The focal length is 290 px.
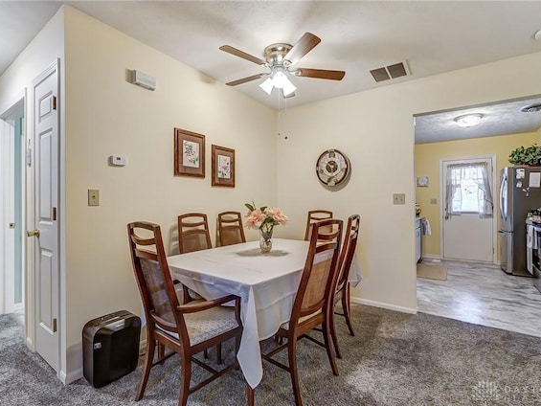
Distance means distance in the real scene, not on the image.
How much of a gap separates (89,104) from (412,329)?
3.16 m

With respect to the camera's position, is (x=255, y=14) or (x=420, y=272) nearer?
(x=255, y=14)

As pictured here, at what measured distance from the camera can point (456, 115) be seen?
13.2 feet

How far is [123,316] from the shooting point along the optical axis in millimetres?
1960

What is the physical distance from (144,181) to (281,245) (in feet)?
4.36

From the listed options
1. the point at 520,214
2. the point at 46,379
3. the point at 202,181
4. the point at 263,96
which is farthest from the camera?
the point at 520,214

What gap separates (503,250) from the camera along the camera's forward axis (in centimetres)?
482

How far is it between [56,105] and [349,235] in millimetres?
2139

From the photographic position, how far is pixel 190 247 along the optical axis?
2650mm

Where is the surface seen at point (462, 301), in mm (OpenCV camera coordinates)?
(2235, 1139, 3362)

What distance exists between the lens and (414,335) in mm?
2496

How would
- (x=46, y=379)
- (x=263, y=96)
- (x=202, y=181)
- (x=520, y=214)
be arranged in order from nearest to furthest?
1. (x=46, y=379)
2. (x=202, y=181)
3. (x=263, y=96)
4. (x=520, y=214)

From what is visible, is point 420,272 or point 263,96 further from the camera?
point 420,272

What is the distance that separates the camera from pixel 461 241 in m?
5.67

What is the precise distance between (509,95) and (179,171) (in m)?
3.03

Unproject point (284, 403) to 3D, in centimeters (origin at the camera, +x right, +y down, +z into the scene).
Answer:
(8, 114, 164)

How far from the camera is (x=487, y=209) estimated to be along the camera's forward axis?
5.44 m

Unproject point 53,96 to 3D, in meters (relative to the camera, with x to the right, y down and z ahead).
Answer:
(-1.45, -0.71, 1.94)

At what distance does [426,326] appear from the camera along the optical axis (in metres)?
2.68

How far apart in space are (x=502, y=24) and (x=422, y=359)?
2473 mm

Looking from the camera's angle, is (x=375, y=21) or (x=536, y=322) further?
(x=536, y=322)

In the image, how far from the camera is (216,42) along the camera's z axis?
91.1 inches

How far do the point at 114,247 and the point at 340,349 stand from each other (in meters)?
1.87
